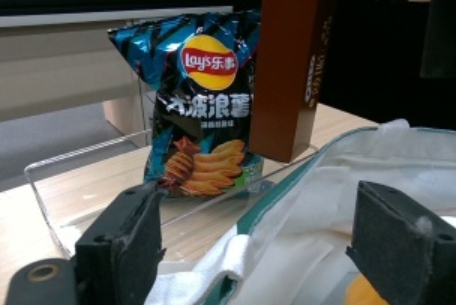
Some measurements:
Prompt: Does the red-and-yellow logo measure wider than 0.03 meters? Reply YES or NO.
Response: YES.

Prompt: Imagine sliding the packet located at (189, 53) to where the red-and-yellow logo located at (209, 60) is: how far left/right, up/down and forward/back does it go, by the camera's axes?
Response: Right 0.018 meters; down 0.004 meters; forward 0.008 meters.

